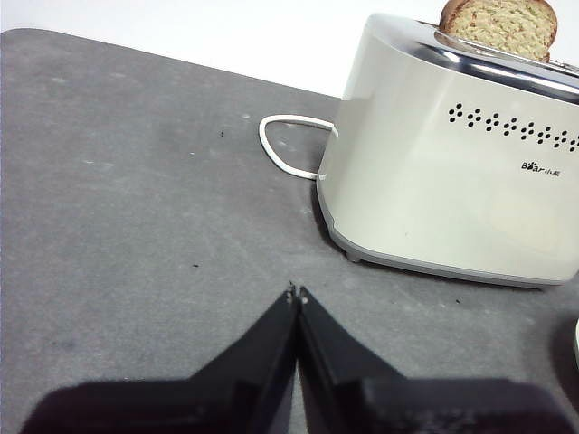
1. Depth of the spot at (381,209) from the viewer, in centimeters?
I'd estimate 32.2 cm.
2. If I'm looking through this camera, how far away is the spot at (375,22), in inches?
The spot at (375,22) sits about 13.1 in away.
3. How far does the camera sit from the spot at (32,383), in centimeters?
Depth: 21.4 cm.
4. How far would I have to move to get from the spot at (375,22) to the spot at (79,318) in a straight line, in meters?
approx 0.305 m
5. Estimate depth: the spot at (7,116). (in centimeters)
I'd estimate 42.6 cm.
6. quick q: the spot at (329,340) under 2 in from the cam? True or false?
false
